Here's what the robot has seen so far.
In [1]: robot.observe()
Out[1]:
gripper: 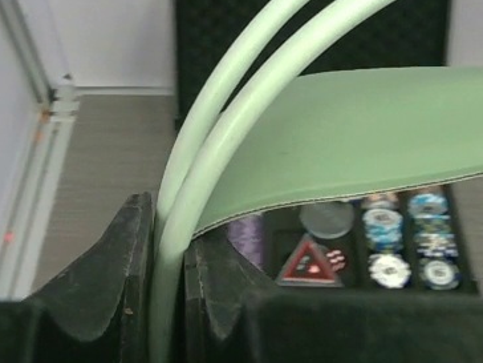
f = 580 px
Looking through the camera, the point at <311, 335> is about 1.5 inches away.
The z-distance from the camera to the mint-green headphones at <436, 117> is 5.2 inches.
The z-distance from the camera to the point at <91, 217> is 29.1 inches.
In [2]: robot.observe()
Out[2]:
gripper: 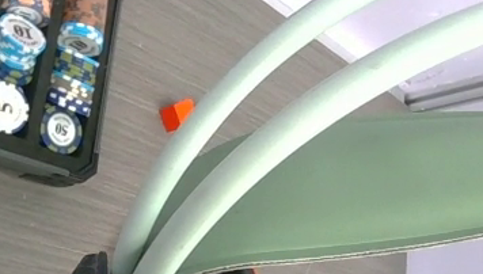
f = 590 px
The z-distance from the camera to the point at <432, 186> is 4.7 inches.
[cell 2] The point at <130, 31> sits 23.7 inches from the camera.
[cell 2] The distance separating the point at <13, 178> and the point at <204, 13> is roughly 12.5 inches.
